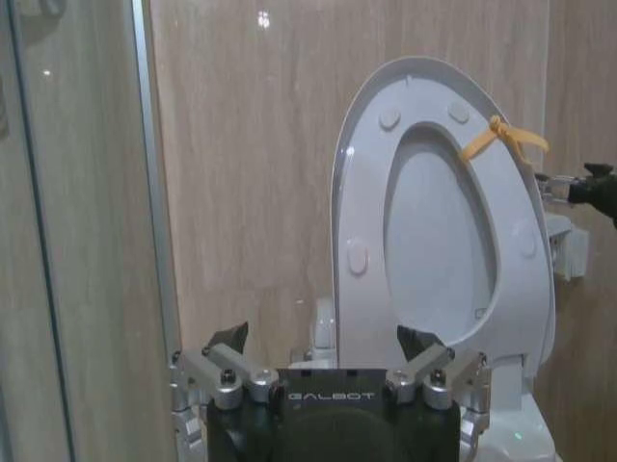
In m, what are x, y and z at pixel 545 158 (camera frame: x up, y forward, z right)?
(0.161, 0.862, 0.649)

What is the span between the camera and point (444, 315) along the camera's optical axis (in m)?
0.582

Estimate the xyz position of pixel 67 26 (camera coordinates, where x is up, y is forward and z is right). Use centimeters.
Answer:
(32.5, 64.0, -51.0)

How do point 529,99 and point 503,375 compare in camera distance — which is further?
point 529,99

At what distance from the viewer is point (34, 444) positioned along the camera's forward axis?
0.454 m

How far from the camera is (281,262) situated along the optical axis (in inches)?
33.58

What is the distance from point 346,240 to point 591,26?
0.734 meters

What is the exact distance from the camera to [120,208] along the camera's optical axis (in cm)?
71.1

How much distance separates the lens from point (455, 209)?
575 mm

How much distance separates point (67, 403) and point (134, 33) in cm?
61.6

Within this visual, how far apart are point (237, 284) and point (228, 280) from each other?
25mm

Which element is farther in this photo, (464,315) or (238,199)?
(238,199)

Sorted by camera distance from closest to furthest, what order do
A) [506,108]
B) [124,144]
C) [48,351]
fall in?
1. [48,351]
2. [124,144]
3. [506,108]

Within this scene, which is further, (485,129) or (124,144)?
(124,144)

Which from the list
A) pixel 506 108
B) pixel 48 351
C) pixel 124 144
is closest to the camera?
pixel 48 351

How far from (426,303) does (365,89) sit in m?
0.316

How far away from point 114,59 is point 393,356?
780 millimetres

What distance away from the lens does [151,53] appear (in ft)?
2.502

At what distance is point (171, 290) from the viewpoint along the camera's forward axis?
0.825 meters

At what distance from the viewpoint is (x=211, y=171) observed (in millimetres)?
814

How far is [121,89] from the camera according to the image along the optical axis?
2.380 feet

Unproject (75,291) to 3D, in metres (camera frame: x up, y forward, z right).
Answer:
(-0.077, 0.565, -0.435)

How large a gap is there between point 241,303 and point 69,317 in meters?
0.393
